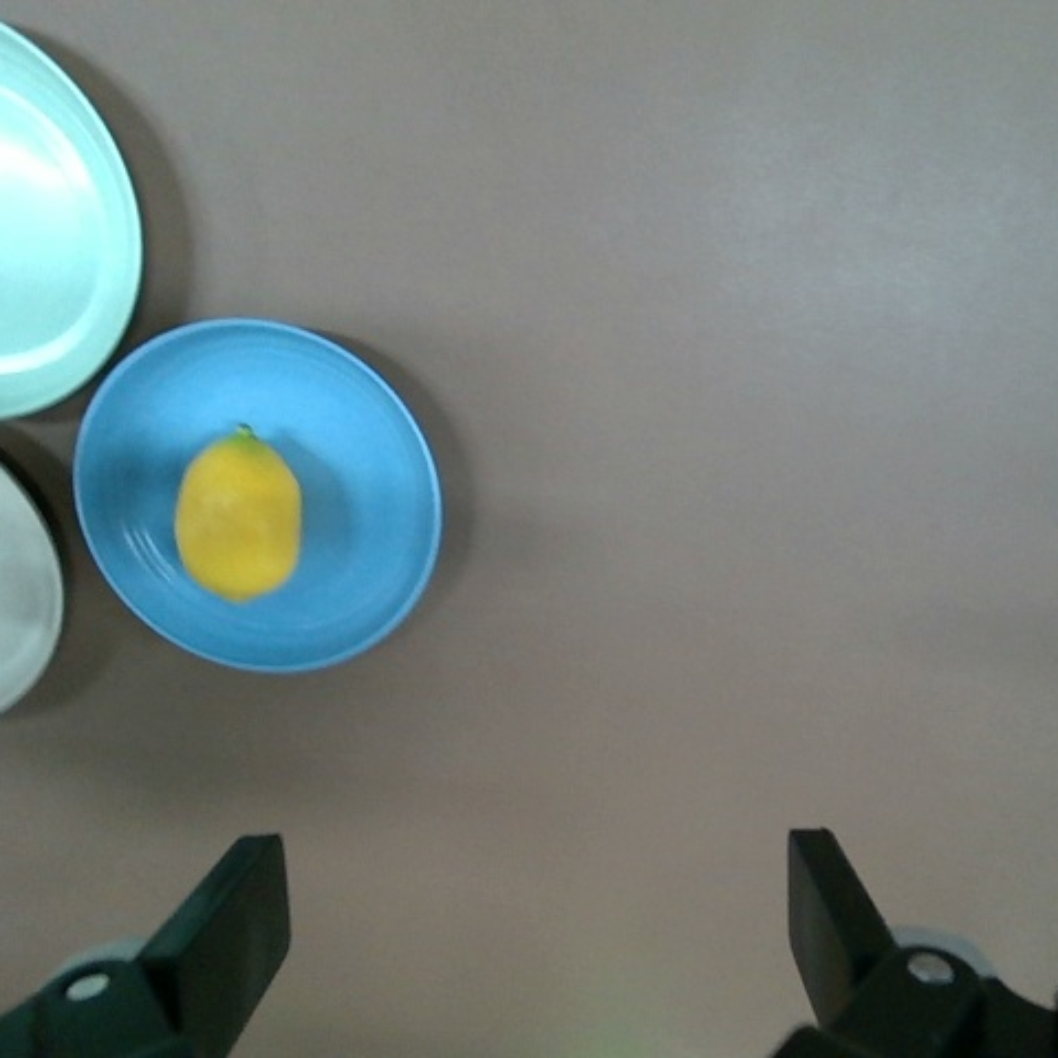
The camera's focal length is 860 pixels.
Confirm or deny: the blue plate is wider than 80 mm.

Yep

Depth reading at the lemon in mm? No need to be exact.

424 mm

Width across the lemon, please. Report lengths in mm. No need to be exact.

59 mm

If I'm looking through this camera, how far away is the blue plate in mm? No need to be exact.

464 mm

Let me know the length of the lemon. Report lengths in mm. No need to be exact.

91 mm

